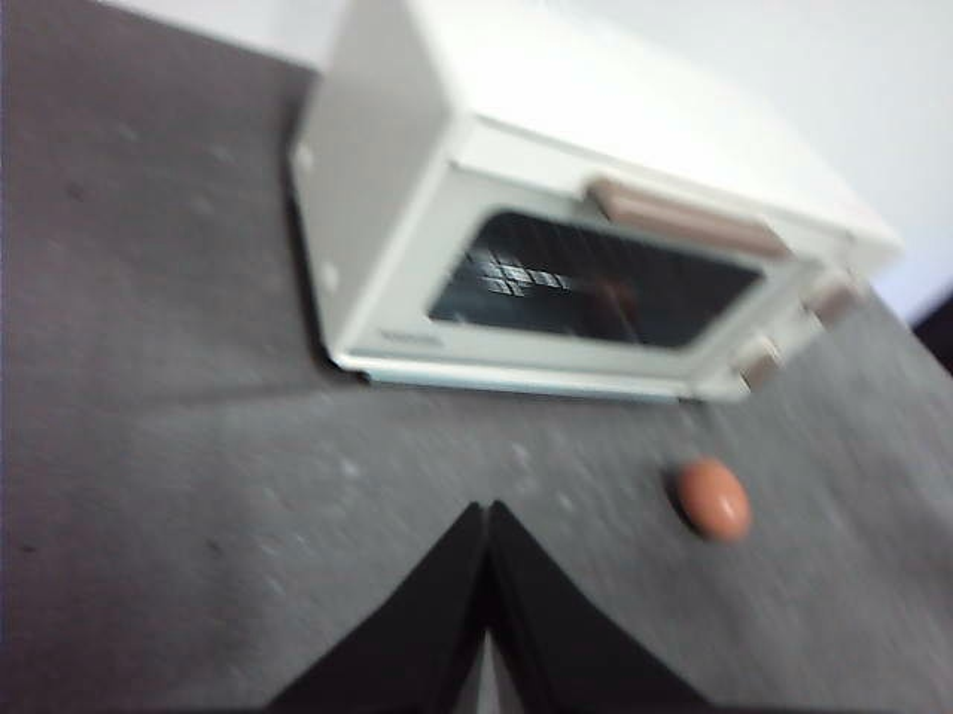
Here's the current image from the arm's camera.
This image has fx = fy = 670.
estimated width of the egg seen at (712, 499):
4.6 cm.
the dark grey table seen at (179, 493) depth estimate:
32.9 cm.
